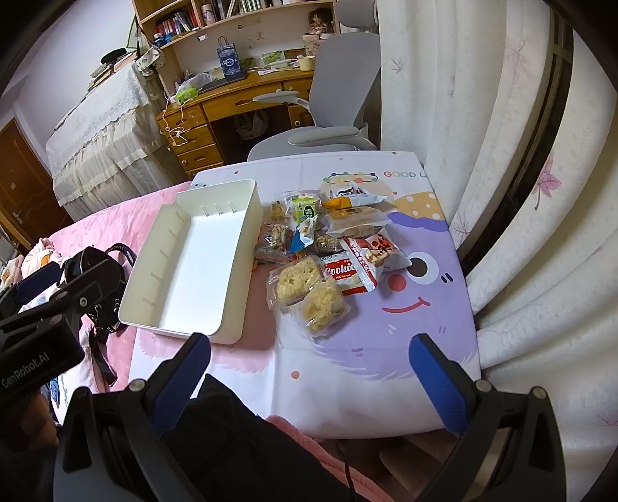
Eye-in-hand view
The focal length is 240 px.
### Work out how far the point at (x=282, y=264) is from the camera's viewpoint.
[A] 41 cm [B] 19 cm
A

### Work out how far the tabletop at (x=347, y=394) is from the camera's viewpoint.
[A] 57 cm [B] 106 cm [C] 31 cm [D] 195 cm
C

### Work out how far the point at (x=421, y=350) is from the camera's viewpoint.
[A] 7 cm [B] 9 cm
B

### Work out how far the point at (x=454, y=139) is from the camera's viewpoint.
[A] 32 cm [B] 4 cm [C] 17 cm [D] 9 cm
A

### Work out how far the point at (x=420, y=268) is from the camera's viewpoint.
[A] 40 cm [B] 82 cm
A

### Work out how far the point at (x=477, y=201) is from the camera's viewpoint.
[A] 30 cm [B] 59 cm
A

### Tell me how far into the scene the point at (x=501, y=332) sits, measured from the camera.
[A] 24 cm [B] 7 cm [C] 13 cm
A

